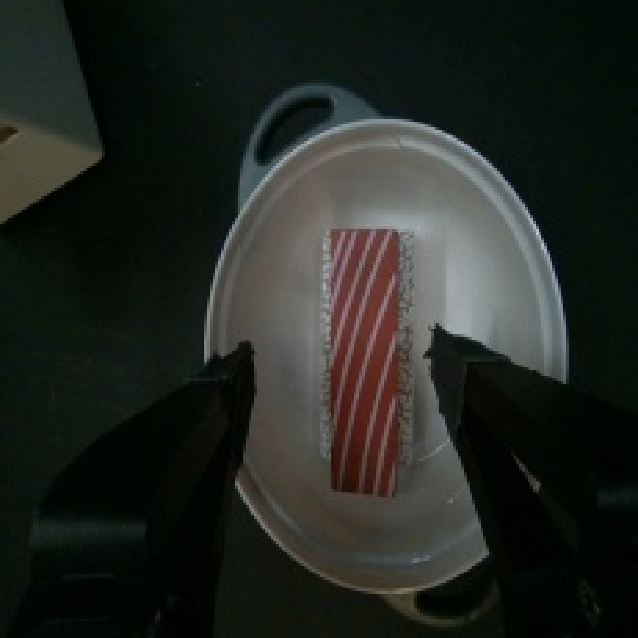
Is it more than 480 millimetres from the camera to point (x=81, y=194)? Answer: nope
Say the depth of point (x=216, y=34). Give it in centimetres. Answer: 18.4
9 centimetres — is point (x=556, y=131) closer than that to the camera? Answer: nope
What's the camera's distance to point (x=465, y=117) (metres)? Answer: 0.171
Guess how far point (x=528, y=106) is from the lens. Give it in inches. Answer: 6.6
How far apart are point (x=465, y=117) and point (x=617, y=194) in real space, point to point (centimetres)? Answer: 6.1
